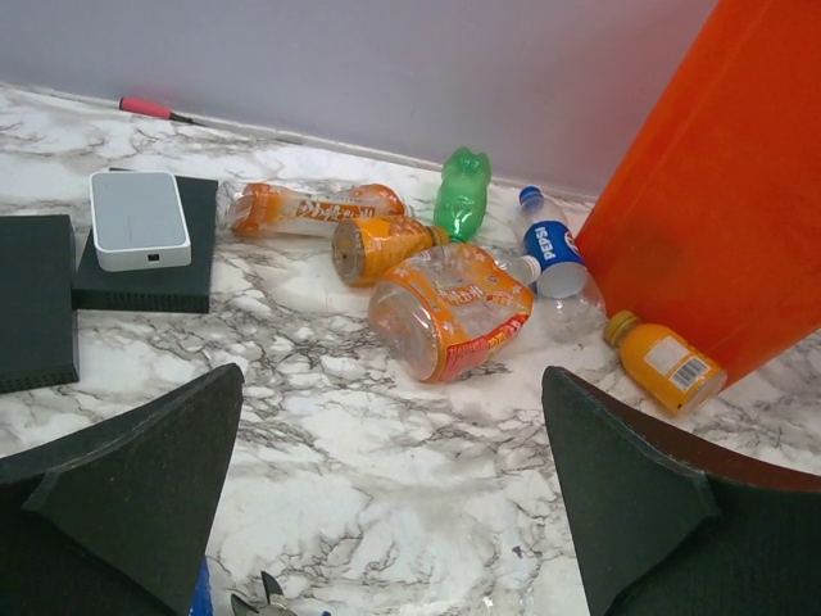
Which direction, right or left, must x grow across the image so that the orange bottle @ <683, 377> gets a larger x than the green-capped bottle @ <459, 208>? right
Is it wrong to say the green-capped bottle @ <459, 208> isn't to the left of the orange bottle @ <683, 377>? yes
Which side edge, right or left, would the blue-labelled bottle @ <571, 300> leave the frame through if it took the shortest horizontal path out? right
